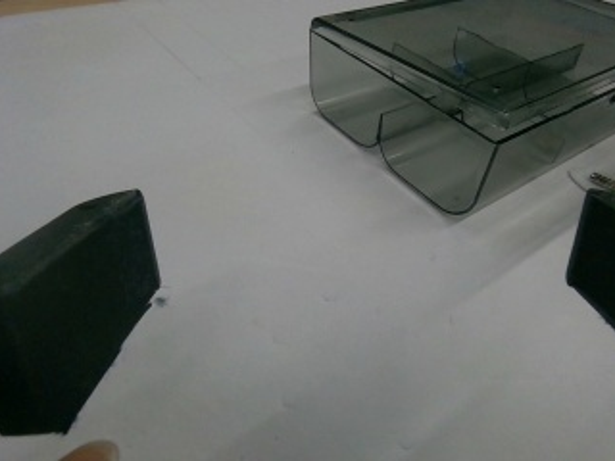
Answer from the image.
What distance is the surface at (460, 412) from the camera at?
The camera is separated from the surface at (460, 412) by 12.5 cm.
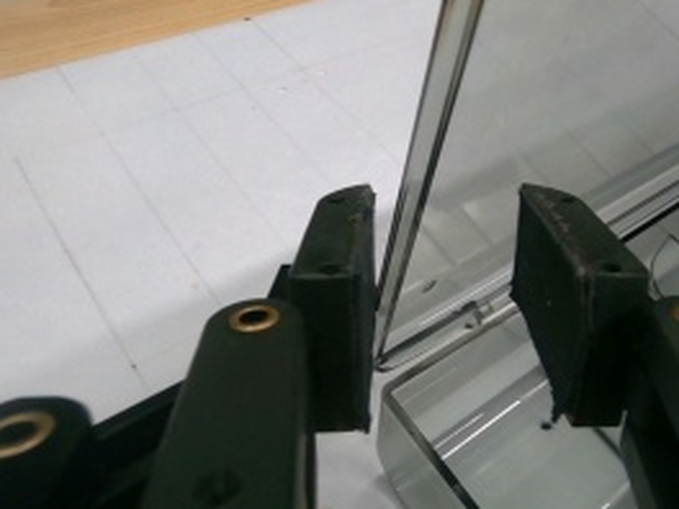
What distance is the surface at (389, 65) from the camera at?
The camera is separated from the surface at (389, 65) by 27.1 cm.
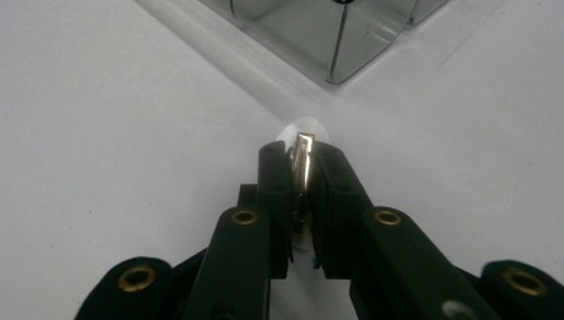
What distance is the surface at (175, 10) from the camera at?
The camera is separated from the surface at (175, 10) by 16.9 cm.
